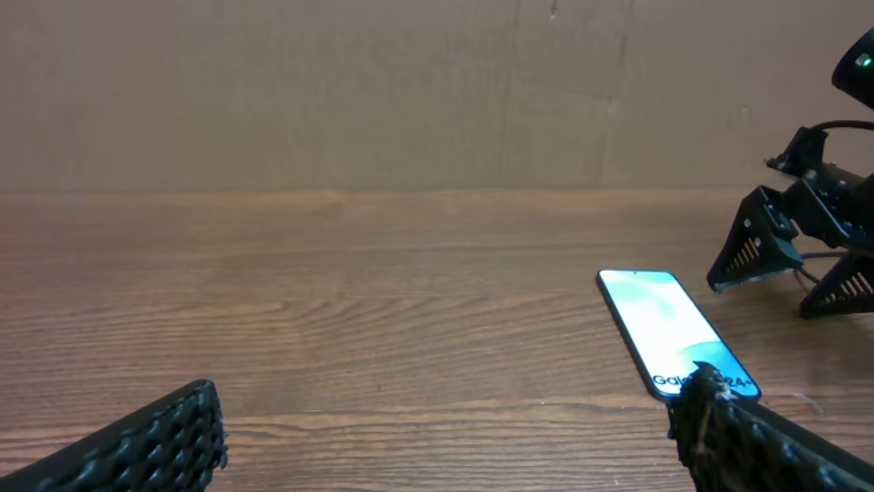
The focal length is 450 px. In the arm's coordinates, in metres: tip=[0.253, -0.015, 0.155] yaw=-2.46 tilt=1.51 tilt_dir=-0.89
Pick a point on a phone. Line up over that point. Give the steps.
Phone: at (669, 334)
Spot straight below the gripper: below the image
Gap right in the image ≈ 0.195 m
Gap up in the image ≈ 0.212 m
Image right, in the arm's axes = (cos(yaw), sin(yaw)) = (cos(-2.46), sin(-2.46)) = (-0.777, -0.630)
Image up, in the arm's axes = (-sin(yaw), cos(yaw)) = (0.630, -0.777)
Move = gap right × image right + gap up × image up = 0.195 × (-0.777, -0.630) + 0.212 × (0.630, -0.777) = (-0.018, -0.288) m
New position = tip + move = (0.253, -0.015) + (-0.018, -0.288) = (0.235, -0.303) m
Distance to move = √((-0.018)² + (-0.288)²) = 0.289 m
Lined up already (within 0.02 m)? 0.289 ≥ 0.02, so no
